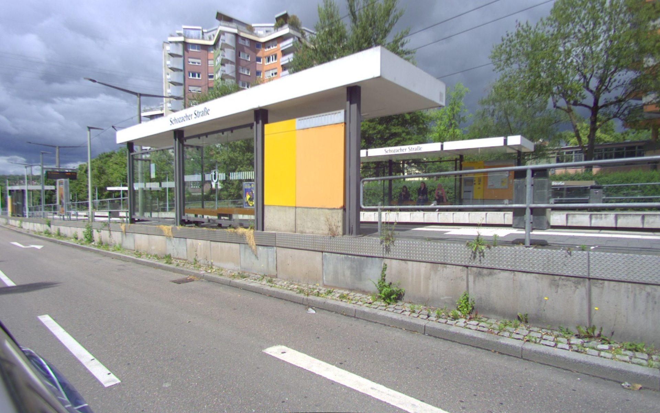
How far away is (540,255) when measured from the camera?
3.66 meters

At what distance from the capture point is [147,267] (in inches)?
350

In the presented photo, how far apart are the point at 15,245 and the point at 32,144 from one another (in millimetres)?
37069

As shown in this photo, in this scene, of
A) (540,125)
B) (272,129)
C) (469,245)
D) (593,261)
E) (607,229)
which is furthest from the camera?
(540,125)

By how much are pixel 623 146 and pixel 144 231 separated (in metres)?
52.8

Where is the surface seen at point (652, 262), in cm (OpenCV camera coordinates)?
(295, 50, 309)

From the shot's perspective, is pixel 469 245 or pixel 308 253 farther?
pixel 308 253

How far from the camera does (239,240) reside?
730cm

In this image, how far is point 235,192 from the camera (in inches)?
1473

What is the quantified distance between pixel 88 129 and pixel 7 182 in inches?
1276

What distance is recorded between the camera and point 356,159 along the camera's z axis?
209 inches

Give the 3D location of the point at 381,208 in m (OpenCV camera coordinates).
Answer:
(0.83, 0.05, 4.99)

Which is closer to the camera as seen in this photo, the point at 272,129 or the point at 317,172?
the point at 317,172

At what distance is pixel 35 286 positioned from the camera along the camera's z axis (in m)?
6.82

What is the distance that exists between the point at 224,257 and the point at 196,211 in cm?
190

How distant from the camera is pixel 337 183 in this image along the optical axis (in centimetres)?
555

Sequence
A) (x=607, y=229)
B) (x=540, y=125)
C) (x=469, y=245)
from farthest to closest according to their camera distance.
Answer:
1. (x=540, y=125)
2. (x=607, y=229)
3. (x=469, y=245)

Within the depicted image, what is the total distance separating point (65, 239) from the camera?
53.5ft

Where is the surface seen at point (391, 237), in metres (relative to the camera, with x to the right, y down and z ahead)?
(0.95, 0.45, 4.89)

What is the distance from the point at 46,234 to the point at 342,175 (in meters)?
22.1

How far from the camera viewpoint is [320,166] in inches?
229

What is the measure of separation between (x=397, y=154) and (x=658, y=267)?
12.4 metres

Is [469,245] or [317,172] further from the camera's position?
[317,172]
